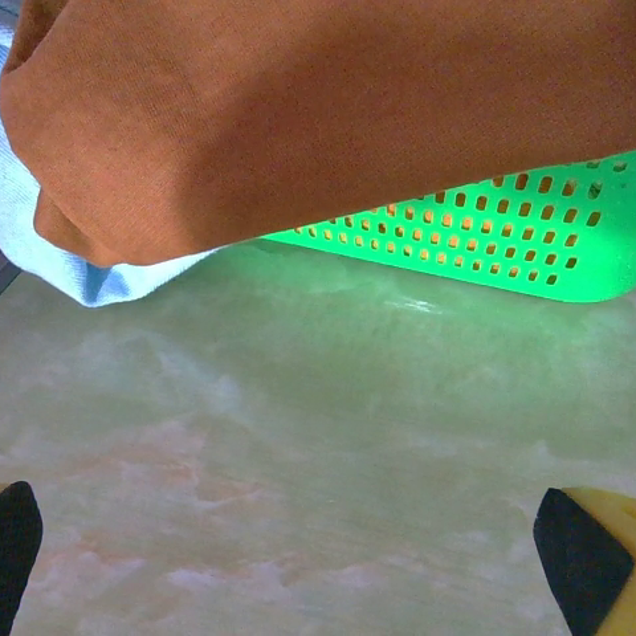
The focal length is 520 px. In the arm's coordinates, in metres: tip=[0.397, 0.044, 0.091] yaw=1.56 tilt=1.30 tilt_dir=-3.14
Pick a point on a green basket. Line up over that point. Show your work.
Green basket: pixel (575, 232)
Spot straight below the gripper: (304, 611)
Error right in the picture ~ 0.099 m
Error up in the picture ~ 0.105 m
Picture right, in the arm's axes = (cos(yaw), sin(yaw)) = (cos(1.56), sin(1.56)) = (0.011, 1.000)
Picture up, in the arm's axes = (-sin(yaw), cos(yaw)) = (-1.000, 0.011)
Move = error right * picture right + error up * picture up = 0.099 * (0.011, 1.000) + 0.105 * (-1.000, 0.011) = (-0.104, 0.100) m
New position = tip + move = (0.397, 0.044) + (-0.104, 0.100) = (0.293, 0.144) m
Distance to move = sqrt((-0.104)**2 + 0.100**2) = 0.144 m
Lined up to begin with (within 0.02 m)? 0.144 >= 0.02, so no
